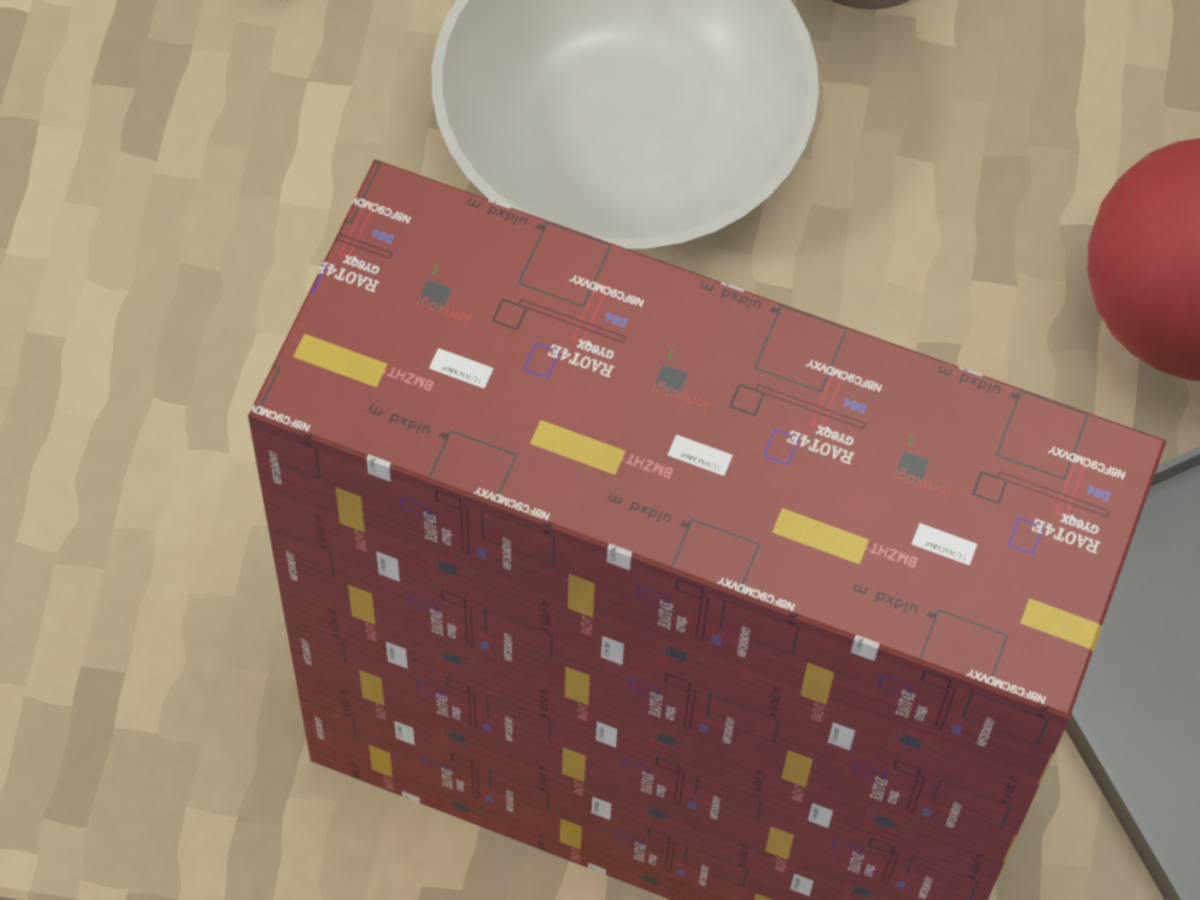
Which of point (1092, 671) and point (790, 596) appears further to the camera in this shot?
point (1092, 671)

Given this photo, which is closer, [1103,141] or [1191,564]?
[1191,564]

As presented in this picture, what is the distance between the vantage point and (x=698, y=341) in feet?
2.098

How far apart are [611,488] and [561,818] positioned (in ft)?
0.578

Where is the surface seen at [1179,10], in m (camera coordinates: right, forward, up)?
(0.171, 0.924, 0.130)

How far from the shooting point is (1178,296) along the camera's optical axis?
825 mm

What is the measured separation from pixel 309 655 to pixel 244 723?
0.085m

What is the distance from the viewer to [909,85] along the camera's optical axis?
35.86 inches

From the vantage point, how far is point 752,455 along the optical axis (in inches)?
24.75

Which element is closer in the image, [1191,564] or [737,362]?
[737,362]

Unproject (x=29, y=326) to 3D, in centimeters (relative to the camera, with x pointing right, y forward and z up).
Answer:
(-15.9, 87.1, 3.4)

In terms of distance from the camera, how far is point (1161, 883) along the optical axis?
2.639 feet

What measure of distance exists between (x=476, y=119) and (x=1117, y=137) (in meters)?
0.185

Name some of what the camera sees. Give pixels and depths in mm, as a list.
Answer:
- box (675, 561): 618 mm

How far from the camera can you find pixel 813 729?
66.3 cm

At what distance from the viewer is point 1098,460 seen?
0.630m

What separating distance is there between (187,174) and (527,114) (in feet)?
0.323

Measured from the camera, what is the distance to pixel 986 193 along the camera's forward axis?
896 mm
